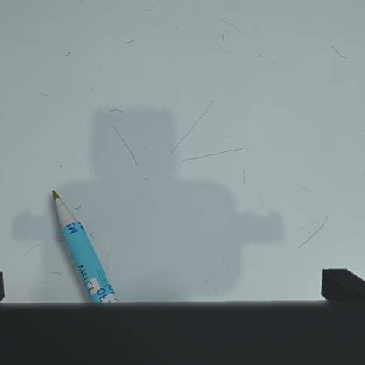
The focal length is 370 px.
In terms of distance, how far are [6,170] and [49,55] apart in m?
0.108

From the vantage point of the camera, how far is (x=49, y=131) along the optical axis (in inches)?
10.86

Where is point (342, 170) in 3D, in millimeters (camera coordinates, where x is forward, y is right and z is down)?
(258, 110, -8)

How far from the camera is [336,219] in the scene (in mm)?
245

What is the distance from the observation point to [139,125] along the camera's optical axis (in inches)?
10.88

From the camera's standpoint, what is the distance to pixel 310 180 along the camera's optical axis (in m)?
0.256

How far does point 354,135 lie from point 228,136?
89mm

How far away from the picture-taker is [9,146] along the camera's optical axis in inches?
10.70

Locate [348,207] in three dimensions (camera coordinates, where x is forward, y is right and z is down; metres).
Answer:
(0.248, 0.109, 0.017)

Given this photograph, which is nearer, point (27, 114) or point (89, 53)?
point (27, 114)

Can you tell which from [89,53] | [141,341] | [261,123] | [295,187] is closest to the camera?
[141,341]

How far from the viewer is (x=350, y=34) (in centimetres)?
30.5

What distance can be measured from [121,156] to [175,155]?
39 millimetres

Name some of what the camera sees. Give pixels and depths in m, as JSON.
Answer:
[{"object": "marker", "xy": [84, 256], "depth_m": 0.223}]

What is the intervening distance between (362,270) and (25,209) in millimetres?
224

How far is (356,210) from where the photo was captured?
0.811 feet

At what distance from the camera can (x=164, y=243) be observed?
241 millimetres

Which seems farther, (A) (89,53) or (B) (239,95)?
(A) (89,53)
